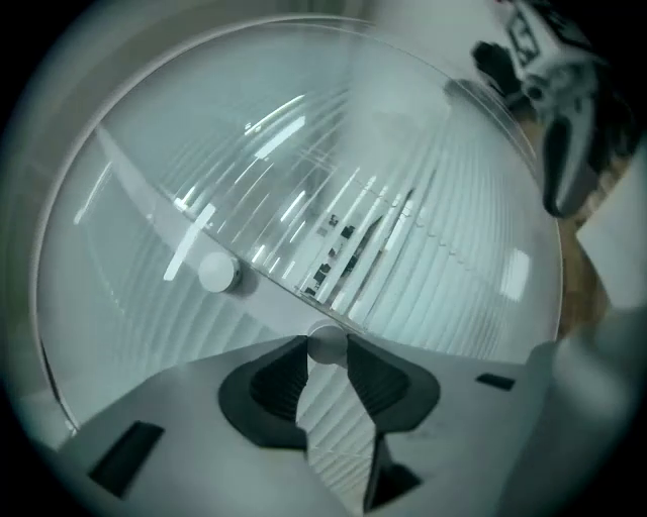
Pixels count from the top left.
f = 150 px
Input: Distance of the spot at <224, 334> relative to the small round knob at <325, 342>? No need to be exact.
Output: 112 mm.
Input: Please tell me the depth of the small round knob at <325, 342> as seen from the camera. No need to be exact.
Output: 100 mm.
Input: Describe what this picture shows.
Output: A gripper with dark-padded jaws is closing around a small round knob on a large, shiny, ribbed round surface, with another device at the upper right.
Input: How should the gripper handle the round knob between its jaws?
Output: Center the jaws on the knob and close them gently so it doesn't slip or scratch the shiny surface.
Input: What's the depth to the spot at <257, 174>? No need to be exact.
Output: 174 mm.
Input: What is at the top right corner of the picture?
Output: Another gripper-like device with a black-and-white marker
